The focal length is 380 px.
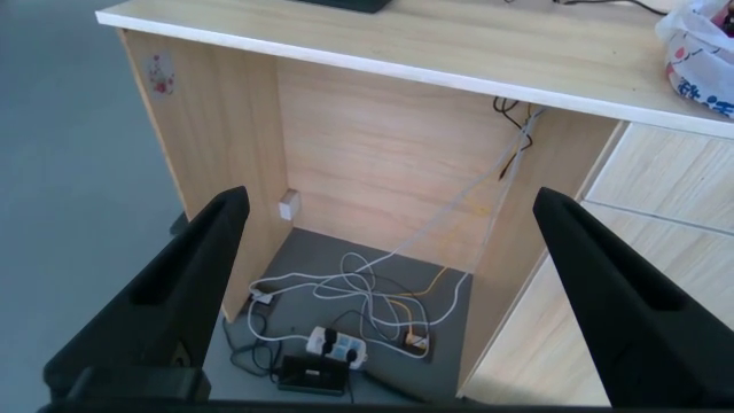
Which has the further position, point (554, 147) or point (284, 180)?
point (284, 180)

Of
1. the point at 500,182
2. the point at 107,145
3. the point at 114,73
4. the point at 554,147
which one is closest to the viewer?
the point at 554,147

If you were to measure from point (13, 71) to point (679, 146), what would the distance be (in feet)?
10.985

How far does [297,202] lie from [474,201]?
2.098ft

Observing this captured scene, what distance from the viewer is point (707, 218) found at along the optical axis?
0.528 m

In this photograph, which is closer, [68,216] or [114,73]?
[68,216]

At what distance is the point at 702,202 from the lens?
51.4 centimetres

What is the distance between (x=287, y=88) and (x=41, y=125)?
5.815 feet

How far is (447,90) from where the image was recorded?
0.988 metres

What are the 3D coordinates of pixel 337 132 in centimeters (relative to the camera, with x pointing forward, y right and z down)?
(118.0, -10.3, -24.8)

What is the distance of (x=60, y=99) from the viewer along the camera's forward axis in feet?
7.081

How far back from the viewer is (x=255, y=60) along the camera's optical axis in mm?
962

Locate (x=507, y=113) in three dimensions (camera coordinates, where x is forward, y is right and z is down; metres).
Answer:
(0.976, 0.352, -0.255)

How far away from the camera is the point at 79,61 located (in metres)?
2.399

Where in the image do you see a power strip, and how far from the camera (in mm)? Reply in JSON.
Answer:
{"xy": [338, 343], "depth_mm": 1221}

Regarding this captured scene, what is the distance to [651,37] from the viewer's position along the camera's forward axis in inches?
26.04

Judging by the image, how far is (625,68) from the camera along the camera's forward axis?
0.546 meters

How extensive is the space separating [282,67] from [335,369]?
91.3cm
